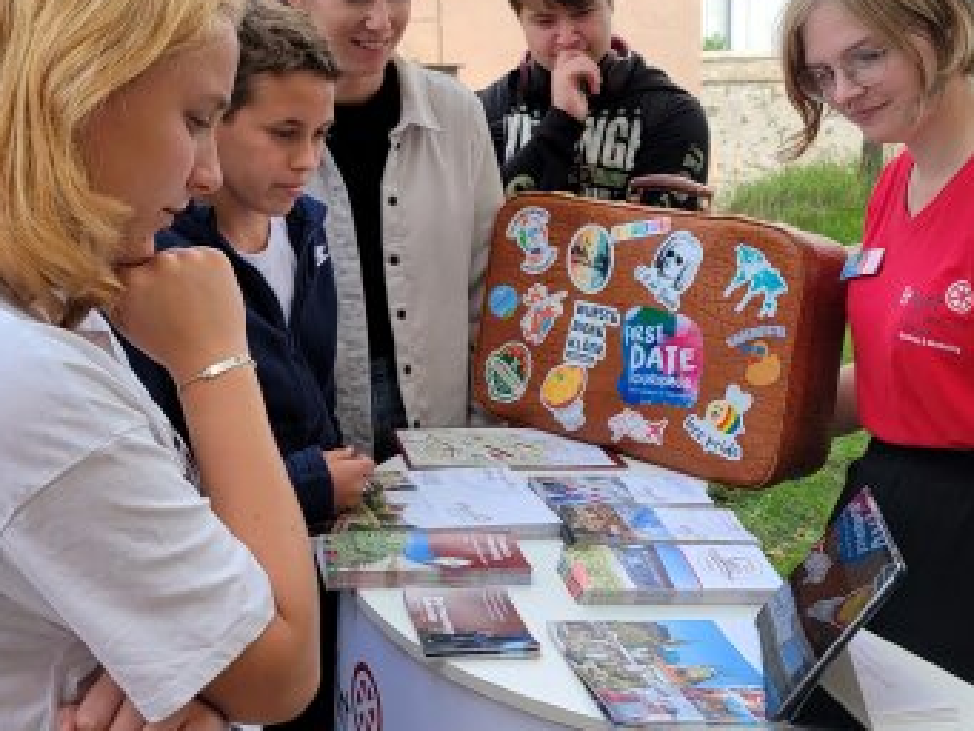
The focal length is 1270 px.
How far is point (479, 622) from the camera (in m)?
1.513
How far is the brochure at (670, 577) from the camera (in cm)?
163.0
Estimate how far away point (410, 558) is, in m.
1.668
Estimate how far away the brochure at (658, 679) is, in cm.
140.2
